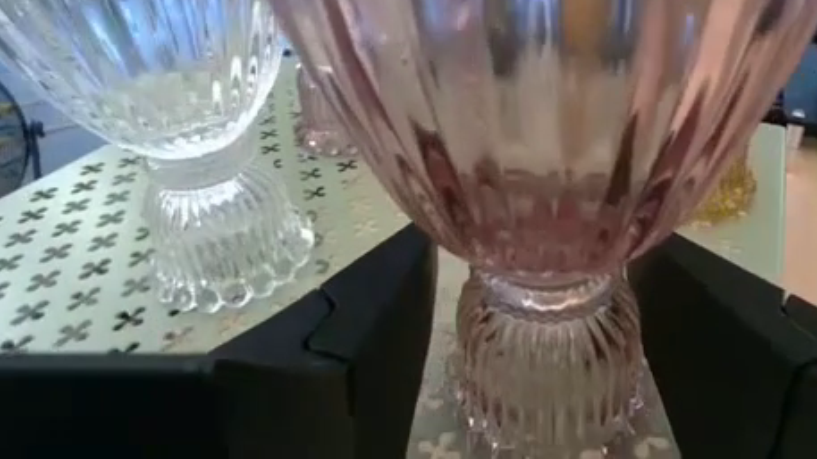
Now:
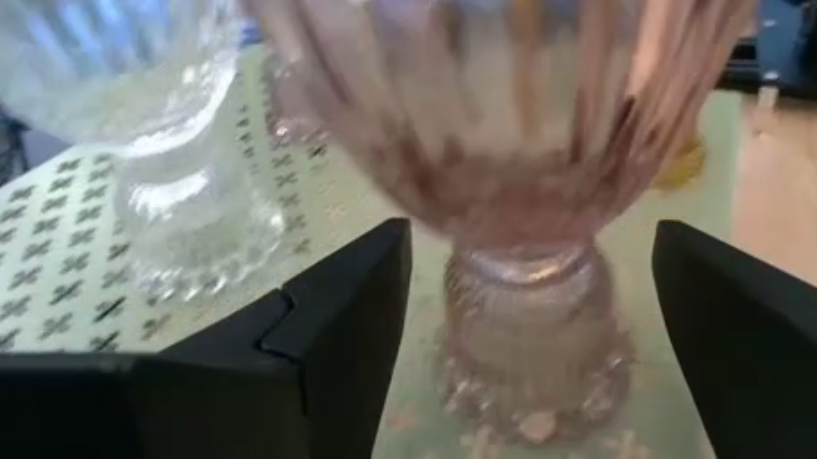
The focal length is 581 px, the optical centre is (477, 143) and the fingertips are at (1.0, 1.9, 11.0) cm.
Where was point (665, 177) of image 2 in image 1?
[709, 208]
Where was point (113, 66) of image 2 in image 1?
[165, 64]
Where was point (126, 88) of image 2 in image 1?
[174, 87]
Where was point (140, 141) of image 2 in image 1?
[179, 143]
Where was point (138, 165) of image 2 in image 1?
[173, 168]
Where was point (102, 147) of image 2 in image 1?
[136, 149]
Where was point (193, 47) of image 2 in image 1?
[245, 46]
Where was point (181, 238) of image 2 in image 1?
[210, 246]
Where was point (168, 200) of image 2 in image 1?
[200, 207]
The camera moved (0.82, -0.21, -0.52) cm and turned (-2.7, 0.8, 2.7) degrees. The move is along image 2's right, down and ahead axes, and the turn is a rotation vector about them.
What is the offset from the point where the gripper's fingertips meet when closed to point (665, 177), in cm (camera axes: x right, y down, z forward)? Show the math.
In image 1: (709, 208)
Lens distortion: small
With the camera's turn undone = (709, 208) rotated by (2.7, -0.8, -2.7) degrees = (701, 169)
Shift in x = 701 − 665 = 36 px
Pixels from centre = 701 − 477 = 224 px
Depth = (focal length × move right − pixels from centre × move ahead) / shift = (581 × 0.82 − 224 × (-0.52)) / 36 = (476.42 − (-116.48)) / 36 = 592.9 / 36 = 16.5 cm
Right of the camera = (x − centre x) × depth / focal length = (665 − 477) × 16.5 / 581 = 5.3 cm
Down from the camera = (y − centre y) × depth / focal length = (177 − 143) × 16.5 / 581 = 1.0 cm
From the fingertips = (right, down, depth) − fingertips = (5.3, 1.0, 16.5) − (1.0, 1.9, 11.0) = (4.3, -0.9, 5.5) cm
Between the fingers? no
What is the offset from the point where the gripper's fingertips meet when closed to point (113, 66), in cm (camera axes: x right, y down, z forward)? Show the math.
In image 1: (165, 64)
Lens distortion: small
With the camera's turn undone = (165, 64) rotated by (2.7, -0.8, -2.7) degrees = (148, 50)
Shift in x = 148 − 113 = 35 px
Pixels from centre = 148 − 477 = -329 px
Depth = (focal length × move right − pixels from centre × move ahead) / shift = (581 × 0.82 − (-329) × (-0.52)) / 35 = (476.42 − 171.08) / 35 = 305.34 / 35 = 8.7 cm
Right of the camera = (x − centre x) × depth / focal length = (113 − 477) × 8.7 / 581 = -5.5 cm
Down from the camera = (y − centre y) × depth / focal length = (66 − 143) × 8.7 / 581 = -1.2 cm
From the fingertips = (right, down, depth) − fingertips = (-5.5, -1.2, 8.7) − (1.0, 1.9, 11.0) = (-6.5, -3.1, -2.3) cm
Between the fingers? no
